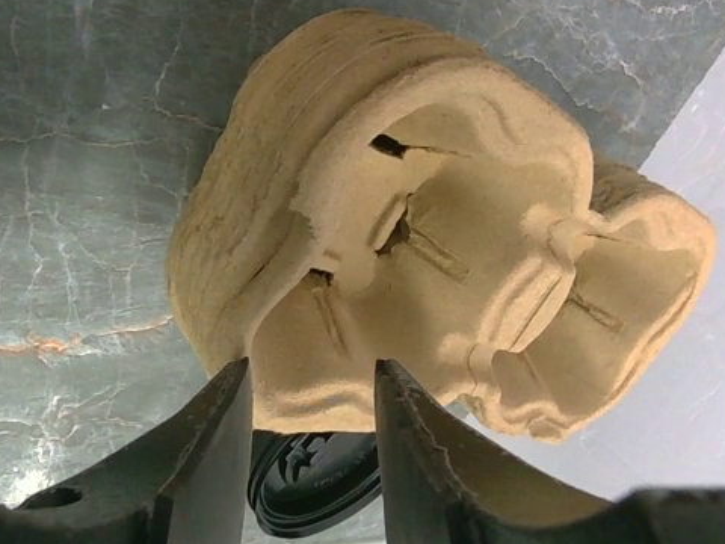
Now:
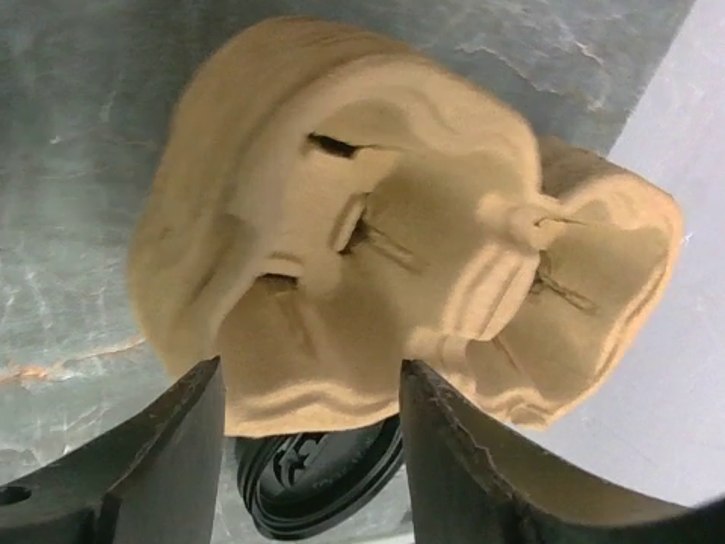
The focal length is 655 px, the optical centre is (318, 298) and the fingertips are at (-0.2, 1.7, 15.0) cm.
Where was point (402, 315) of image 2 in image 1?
[436, 320]
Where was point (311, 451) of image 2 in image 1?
[319, 449]
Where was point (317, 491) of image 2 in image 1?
[318, 490]
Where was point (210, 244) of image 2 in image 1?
[266, 238]
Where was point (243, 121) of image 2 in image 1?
[313, 115]
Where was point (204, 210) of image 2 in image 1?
[263, 203]
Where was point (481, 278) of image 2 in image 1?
[521, 290]
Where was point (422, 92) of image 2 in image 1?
[493, 100]
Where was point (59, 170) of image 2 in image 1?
[104, 137]
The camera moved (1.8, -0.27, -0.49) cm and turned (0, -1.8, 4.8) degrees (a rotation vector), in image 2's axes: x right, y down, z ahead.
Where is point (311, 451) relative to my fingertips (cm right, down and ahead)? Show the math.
Same point in image 1: (319, 449)
Lens distortion: small
Without the rotation = (319, 449) rotated by (0, 1.8, -4.8) degrees = (352, 448)
Shift in x = 352 - 311 = 41 px
Pixels from centre = 352 - 318 = 34 px
Depth = (focal length * move right - pixels from centre * move ahead) / shift = (655 * 1.8 - 34 * (-0.49)) / 41 = (1179 - (-16.66)) / 41 = 1195.66 / 41 = 29.2 cm
Right of the camera = (x - centre x) * depth / focal length = (311 - 318) * 29.2 / 655 = -0.3 cm
Down from the camera = (y - centre y) * depth / focal length = (451 - 298) * 29.2 / 655 = 6.8 cm
Offset = (right, down, depth) - fingertips = (-0.3, 6.8, 29.2) - (-0.2, 1.7, 15.0) = (-0.1, 5.1, 14.2) cm
Is that point where the fingertips would close? no
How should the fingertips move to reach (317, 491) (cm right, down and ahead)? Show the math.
Same point in image 1: (318, 490)
Lens distortion: small
Without the rotation = (318, 490) rotated by (0, 1.8, -4.8) degrees = (355, 489)
Shift in x = 355 - 317 = 38 px
Pixels from centre = 355 - 318 = 37 px
Depth = (focal length * move right - pixels from centre * move ahead) / shift = (655 * 1.8 - 37 * (-0.49)) / 38 = (1179 - (-18.13)) / 38 = 1197.13 / 38 = 31.5 cm
Right of the camera = (x - centre x) * depth / focal length = (317 - 318) * 31.5 / 655 = 0.0 cm
Down from the camera = (y - centre y) * depth / focal length = (491 - 298) * 31.5 / 655 = 9.3 cm
Offset = (right, down, depth) - fingertips = (0.0, 9.3, 31.5) - (-0.2, 1.7, 15.0) = (0.2, 7.6, 16.5) cm
Is that point where the fingertips would close? no
